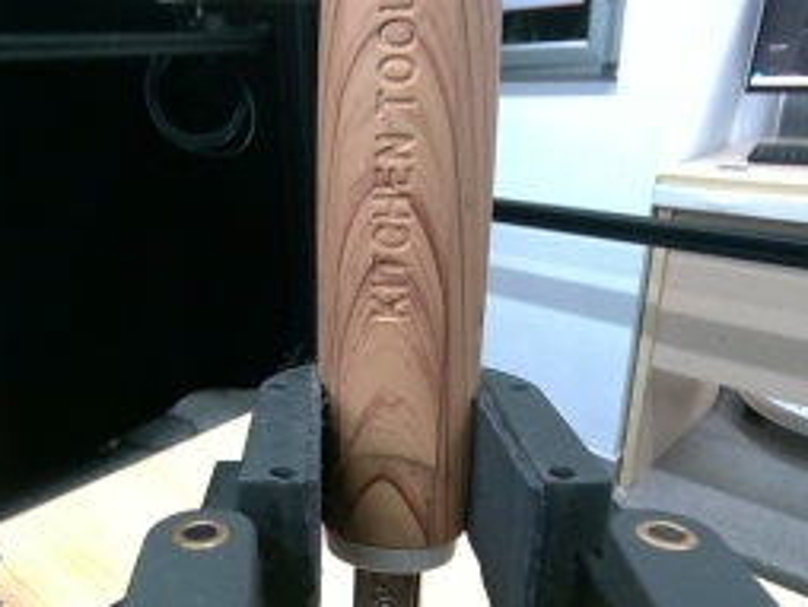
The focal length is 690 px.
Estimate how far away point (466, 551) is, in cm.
56.5
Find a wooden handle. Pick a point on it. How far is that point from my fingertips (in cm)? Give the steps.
Where the fingertips would meet: at (390, 421), depth: about 11.2 cm
Wooden handle: at (408, 52), depth: about 8.5 cm
Forward = object depth - fingertip depth = 8.5 - 11.2 = -2.7 cm
Right of the fingertips: about 0.0 cm
Down from the fingertips: about -4.7 cm
Total distance = sqrt(forward^2 + right^2 + down^2) = sqrt((-2.7)^2 + 0.0^2 + (-4.7)^2) = 5.4 cm
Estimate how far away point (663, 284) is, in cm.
145.5
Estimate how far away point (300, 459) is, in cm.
8.0
